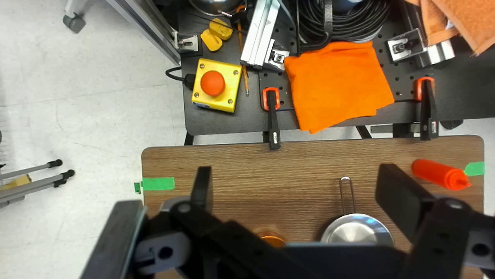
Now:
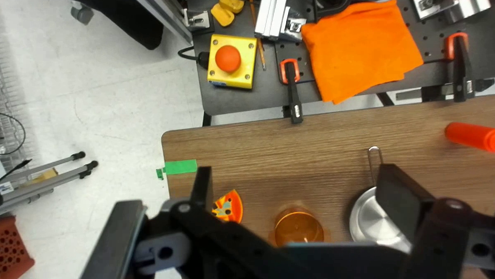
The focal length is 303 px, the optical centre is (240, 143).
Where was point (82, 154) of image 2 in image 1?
[59, 162]
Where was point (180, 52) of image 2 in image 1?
[168, 72]
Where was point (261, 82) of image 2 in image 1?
[243, 107]
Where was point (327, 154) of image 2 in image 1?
[302, 180]
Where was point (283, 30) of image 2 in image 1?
[267, 60]
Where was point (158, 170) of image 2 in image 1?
[136, 184]
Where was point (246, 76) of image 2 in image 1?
[229, 101]
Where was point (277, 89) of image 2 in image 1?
[258, 115]
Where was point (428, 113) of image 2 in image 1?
[397, 149]
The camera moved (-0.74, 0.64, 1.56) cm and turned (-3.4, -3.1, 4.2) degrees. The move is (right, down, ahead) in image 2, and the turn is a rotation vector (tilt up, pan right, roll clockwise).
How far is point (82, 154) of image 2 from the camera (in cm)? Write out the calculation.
Match in image 1: (59, 162)
Lens distortion: small
With the camera's turn undone = (59, 162) rotated by (3.4, 3.1, -4.2) degrees = (82, 156)
Disparity in y = 156 - 154 = 2 px, too small to triangulate
Estimated depth ≈ 128.6 cm
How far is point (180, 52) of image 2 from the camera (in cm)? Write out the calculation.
Match in image 1: (168, 72)
Lens distortion: small
With the camera's turn undone = (168, 72) rotated by (3.4, 3.1, -4.2) degrees = (178, 59)
Disparity in y = 59 - 52 = 7 px, too small to triangulate
Estimated depth ≈ 54.9 cm
